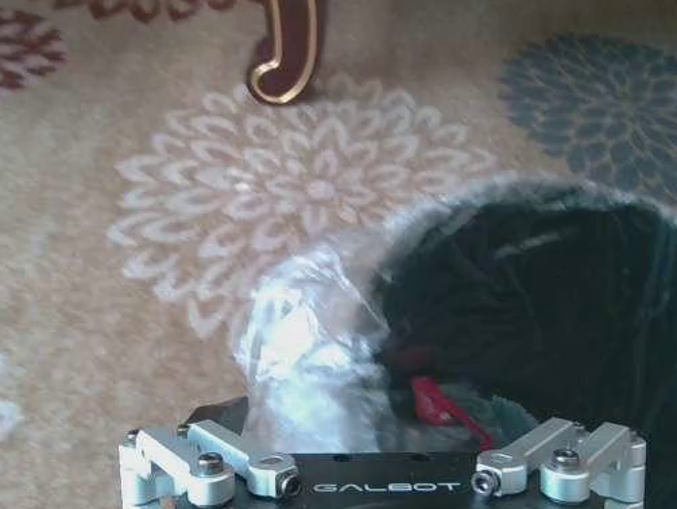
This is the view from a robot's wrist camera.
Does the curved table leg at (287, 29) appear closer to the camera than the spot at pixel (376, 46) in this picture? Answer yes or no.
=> Yes.
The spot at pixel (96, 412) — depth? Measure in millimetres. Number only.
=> 432
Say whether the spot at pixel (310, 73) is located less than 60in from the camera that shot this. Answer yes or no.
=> Yes.
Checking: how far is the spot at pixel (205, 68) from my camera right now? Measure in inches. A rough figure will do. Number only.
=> 29
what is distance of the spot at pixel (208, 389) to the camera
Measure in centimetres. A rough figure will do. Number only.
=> 45
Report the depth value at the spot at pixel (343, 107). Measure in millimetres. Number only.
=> 700
